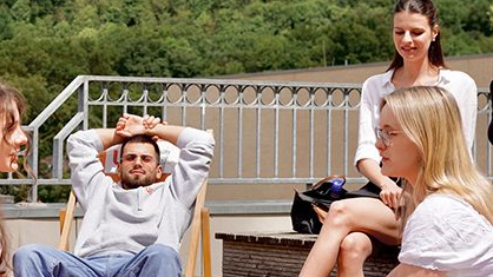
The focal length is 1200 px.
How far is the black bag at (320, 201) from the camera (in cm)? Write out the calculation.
Endpoints: (339, 177), (296, 233)
Actual size ≈ 29.3 cm
Apparent size = √((339 − 296)² + (233 − 177)²) = 71 px
Depth = focal length × actual size / apparent size = 1200 × 29.3 / 71 = 495.2 cm
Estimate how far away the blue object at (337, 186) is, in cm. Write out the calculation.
Endpoints: (337, 177), (337, 197)
Actual size ≈ 8.4 cm
Apparent size = 197 − 177 = 20 px
Depth = focal length × actual size / apparent size = 1200 × 8.4 / 20 = 504.0 cm
